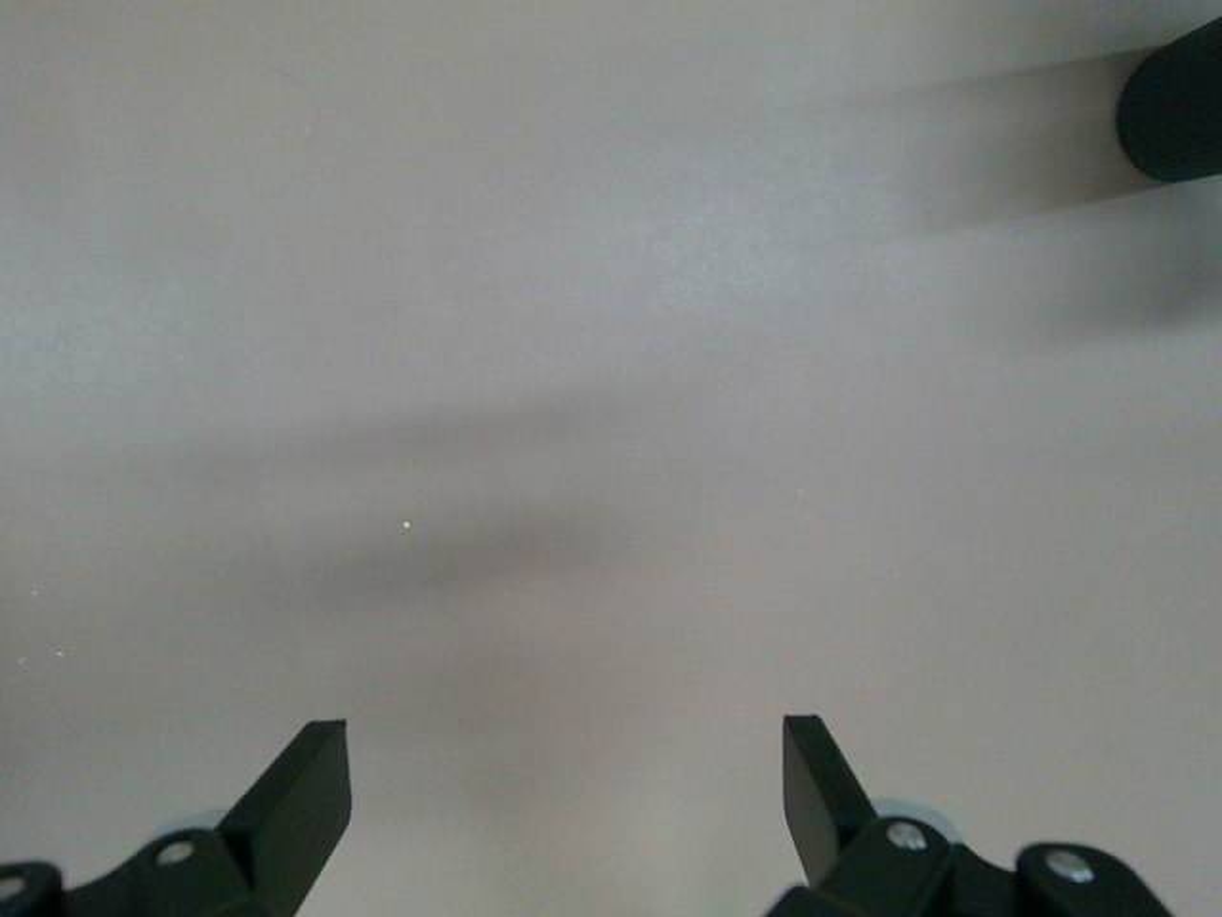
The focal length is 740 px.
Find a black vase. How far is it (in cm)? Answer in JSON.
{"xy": [1169, 115], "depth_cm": 48.5}
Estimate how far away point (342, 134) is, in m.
0.536
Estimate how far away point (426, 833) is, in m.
0.636
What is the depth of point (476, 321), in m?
0.559
